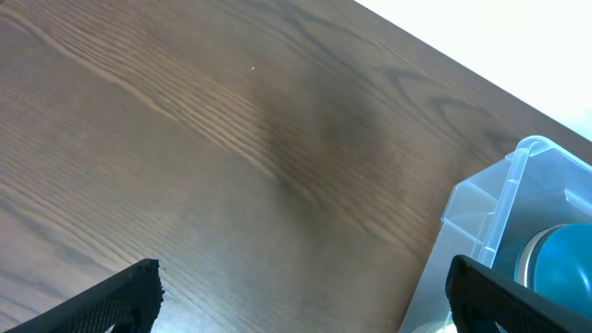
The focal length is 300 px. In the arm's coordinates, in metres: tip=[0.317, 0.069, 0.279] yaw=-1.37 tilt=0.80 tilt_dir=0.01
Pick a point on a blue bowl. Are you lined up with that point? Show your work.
Blue bowl: at (565, 254)
Where the gripper would land if lowered straight down: (249, 267)
Error right in the picture ≈ 0.345 m
Error up in the picture ≈ 0.017 m
Picture right, in the arm's axes = (cos(yaw), sin(yaw)) = (cos(-1.37), sin(-1.37)) = (0.199, -0.980)
Picture up, in the arm's axes = (-sin(yaw), cos(yaw)) = (0.980, 0.199)
Move = error right × picture right + error up × picture up = 0.345 × (0.199, -0.980) + 0.017 × (0.980, 0.199) = (0.085, -0.335) m
Target = tip + move = (0.317, 0.069) + (0.085, -0.335) = (0.402, -0.266) m
Length of the move = √(0.085² + (-0.335)²) = 0.346 m
Lined up (within 0.02 m)? 0.346 ≥ 0.02, so no
